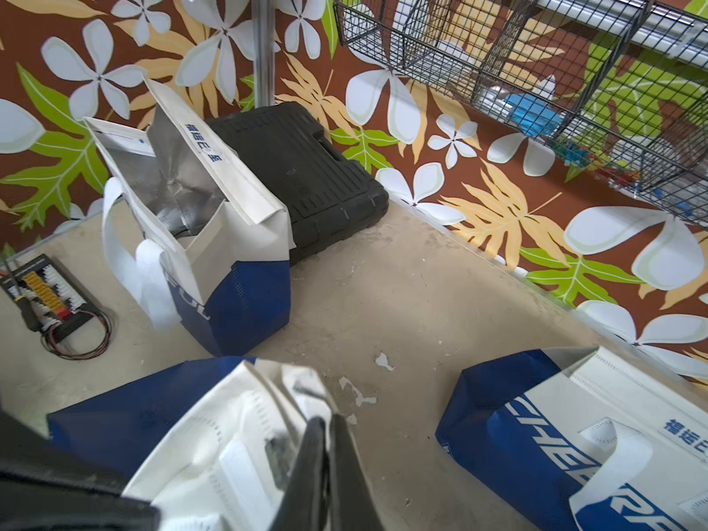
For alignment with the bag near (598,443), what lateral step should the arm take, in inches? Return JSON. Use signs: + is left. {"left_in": -9.3}
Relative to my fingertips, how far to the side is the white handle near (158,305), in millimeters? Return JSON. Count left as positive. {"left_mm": 170}
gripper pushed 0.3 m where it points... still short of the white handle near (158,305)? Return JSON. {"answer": false}
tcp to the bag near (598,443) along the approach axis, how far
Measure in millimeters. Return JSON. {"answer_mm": 106}
